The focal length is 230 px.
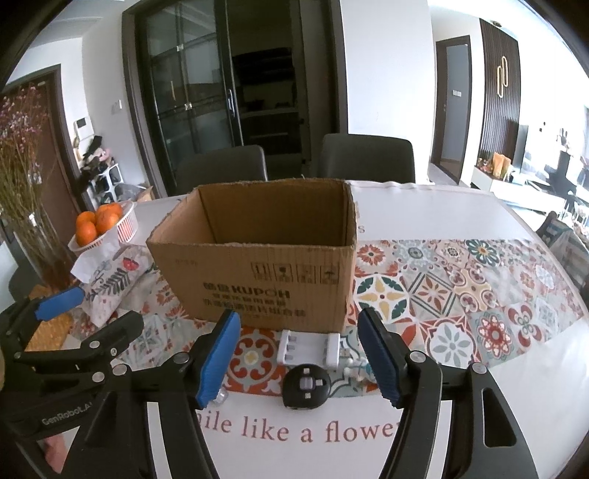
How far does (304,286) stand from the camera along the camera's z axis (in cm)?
21.8

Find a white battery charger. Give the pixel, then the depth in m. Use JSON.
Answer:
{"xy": [310, 348], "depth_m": 0.266}

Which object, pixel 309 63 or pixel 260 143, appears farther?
pixel 260 143

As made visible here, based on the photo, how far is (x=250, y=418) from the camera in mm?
205

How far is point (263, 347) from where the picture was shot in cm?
28.0

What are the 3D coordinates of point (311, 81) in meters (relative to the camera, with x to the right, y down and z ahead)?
(0.092, -1.188, 1.237)

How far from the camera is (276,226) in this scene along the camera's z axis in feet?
1.155

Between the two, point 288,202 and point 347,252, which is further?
point 288,202

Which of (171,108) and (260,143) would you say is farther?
(260,143)

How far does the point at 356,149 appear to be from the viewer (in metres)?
0.771

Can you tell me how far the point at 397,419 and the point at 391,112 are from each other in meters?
1.532

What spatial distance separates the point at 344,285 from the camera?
0.209m

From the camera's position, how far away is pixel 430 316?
11.27 inches

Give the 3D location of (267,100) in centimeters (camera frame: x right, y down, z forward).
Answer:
(-43.4, -218.9, 268.0)

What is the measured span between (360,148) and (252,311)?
0.743m

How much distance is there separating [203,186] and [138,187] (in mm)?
1626

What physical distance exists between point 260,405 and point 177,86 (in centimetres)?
187.0

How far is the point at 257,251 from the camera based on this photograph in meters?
0.196

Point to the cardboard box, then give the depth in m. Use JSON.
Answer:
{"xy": [258, 280], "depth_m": 0.223}
